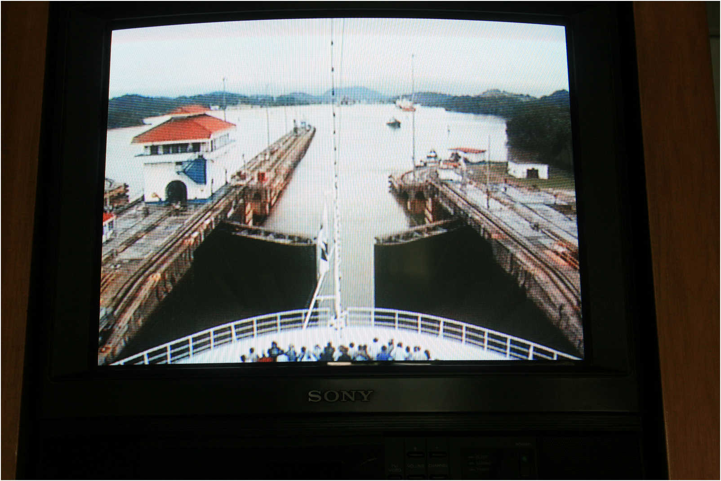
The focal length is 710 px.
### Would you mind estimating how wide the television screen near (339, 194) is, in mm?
390 millimeters, roughly.

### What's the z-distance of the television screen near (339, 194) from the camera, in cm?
It's roughly 58.7 centimeters from the lens.

